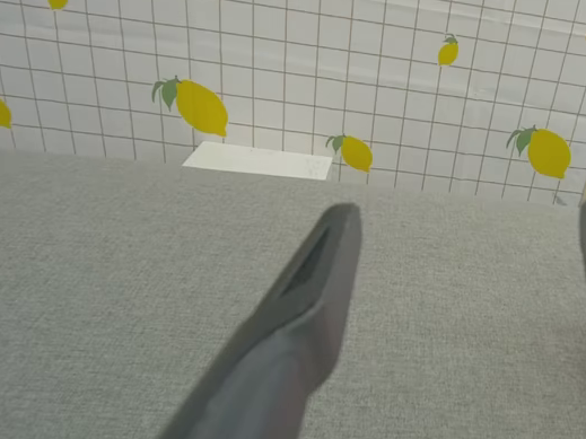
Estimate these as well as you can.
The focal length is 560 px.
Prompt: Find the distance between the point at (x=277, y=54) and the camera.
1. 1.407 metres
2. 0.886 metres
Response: 2.

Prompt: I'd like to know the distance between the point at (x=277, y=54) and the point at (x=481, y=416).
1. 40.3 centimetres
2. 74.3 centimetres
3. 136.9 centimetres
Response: 2.

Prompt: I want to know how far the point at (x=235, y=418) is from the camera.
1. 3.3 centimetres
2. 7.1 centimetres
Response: 2.

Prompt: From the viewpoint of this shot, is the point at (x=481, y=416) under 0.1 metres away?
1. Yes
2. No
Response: 2.

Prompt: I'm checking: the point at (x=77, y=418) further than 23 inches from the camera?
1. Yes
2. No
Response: 2.

